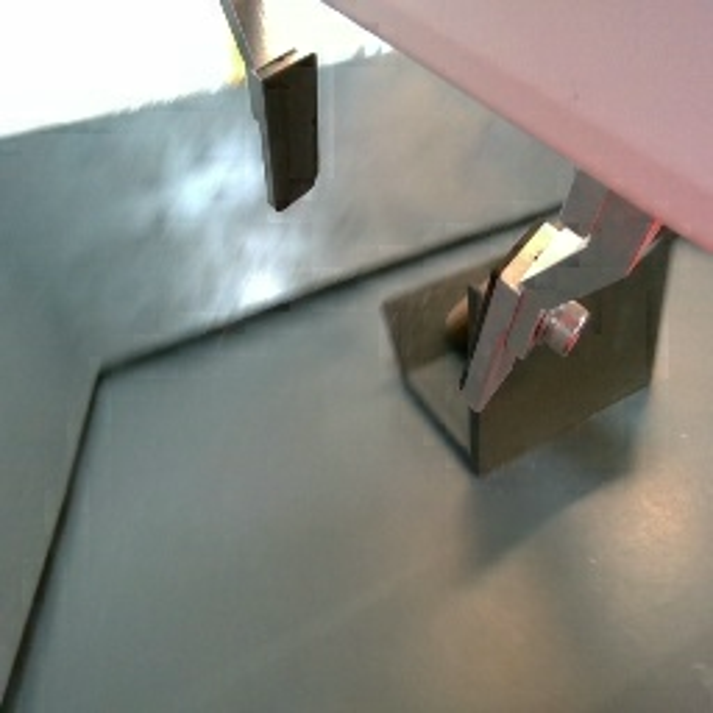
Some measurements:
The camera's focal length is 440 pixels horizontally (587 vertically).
Estimate the distance from the camera to pixel column 711, row 271. Answer in meters.
0.324
Checking: how far is pixel column 149, row 254 from my camera right now? Answer in meters.
0.385
Which is closer to where the photo was taken from, pixel column 700, row 282 or pixel column 149, row 519?
pixel column 149, row 519
Between pixel column 149, row 254 and pixel column 700, row 282, how far is it? Answer in meters.
0.441
Camera-wise, pixel column 174, row 396 or pixel column 525, row 260, which is closer?
pixel column 525, row 260
